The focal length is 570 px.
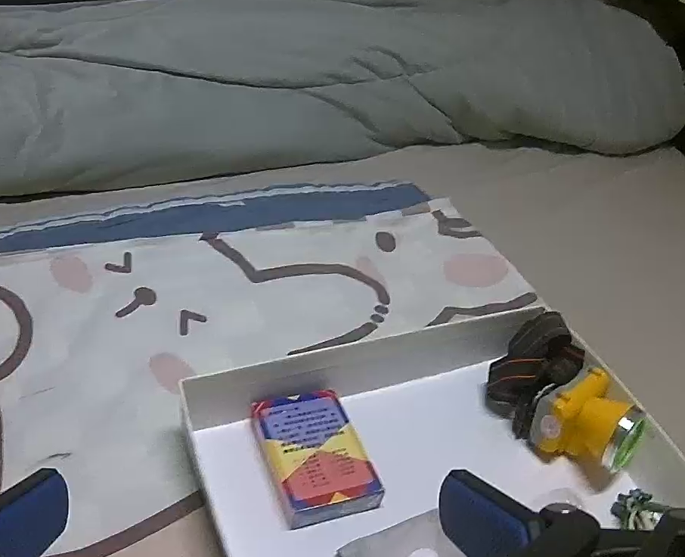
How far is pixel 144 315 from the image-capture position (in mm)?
424

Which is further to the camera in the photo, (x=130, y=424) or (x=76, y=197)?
(x=76, y=197)

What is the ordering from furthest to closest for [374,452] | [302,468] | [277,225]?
[277,225], [374,452], [302,468]

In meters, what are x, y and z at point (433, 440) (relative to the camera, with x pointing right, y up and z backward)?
(0.067, -0.113, -0.388)

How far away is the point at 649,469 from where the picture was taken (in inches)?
14.75

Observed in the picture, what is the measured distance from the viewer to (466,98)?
0.823 metres

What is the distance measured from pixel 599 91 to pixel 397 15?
1.375 ft

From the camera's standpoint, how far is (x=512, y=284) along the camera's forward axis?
0.537m

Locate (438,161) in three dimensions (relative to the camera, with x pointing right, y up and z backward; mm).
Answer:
(142, 171, -809)

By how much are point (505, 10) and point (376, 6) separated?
0.304 meters

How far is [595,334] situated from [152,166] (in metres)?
0.523

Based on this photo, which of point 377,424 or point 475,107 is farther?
point 475,107

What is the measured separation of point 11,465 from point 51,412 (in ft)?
0.159

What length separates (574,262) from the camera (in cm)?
66.0

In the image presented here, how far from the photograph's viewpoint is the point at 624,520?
34.0cm

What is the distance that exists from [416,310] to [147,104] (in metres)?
0.390

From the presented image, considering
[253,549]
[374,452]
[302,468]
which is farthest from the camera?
[374,452]

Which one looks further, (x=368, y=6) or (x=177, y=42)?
(x=368, y=6)

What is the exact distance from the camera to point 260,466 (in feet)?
1.135

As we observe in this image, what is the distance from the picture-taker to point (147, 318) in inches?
16.65

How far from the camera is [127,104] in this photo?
0.607 meters

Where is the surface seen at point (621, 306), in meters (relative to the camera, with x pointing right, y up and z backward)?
(0.327, -0.024, -0.601)

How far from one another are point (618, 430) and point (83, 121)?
0.605 meters
